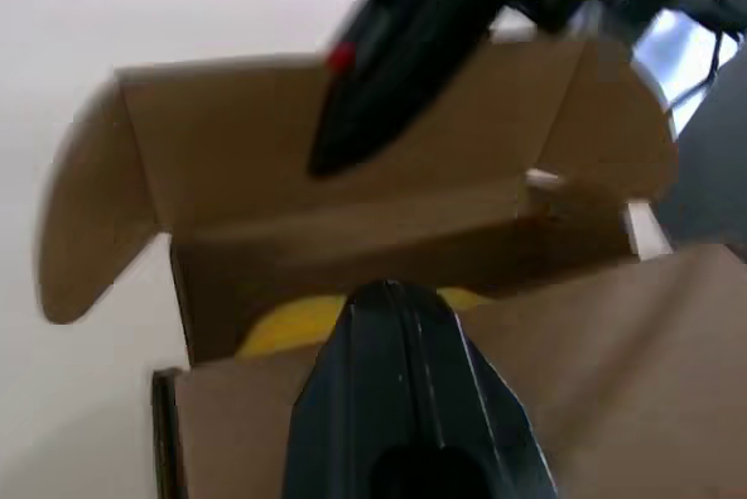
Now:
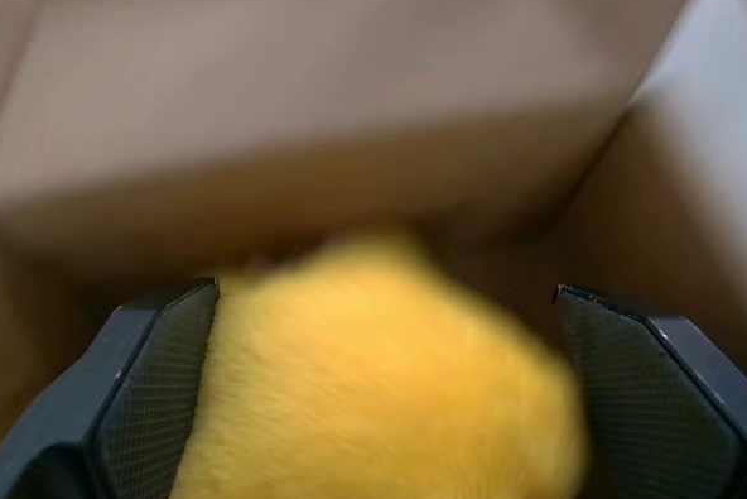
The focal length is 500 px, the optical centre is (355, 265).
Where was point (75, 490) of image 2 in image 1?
on the gripper
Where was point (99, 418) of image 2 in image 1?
on the gripper
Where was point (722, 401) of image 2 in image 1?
on the gripper
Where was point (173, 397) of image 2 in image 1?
on the gripper
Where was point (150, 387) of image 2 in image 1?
on the gripper
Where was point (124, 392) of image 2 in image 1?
on the gripper
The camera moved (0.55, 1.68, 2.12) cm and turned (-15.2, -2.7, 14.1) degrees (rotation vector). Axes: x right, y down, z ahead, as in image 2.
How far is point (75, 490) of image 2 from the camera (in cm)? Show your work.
Match in image 1: it moves with the camera, so can't triangulate
Depth by eye ≈ 5.7 cm
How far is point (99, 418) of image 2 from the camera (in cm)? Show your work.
Match in image 1: it moves with the camera, so can't triangulate
Depth by eye ≈ 5.8 cm
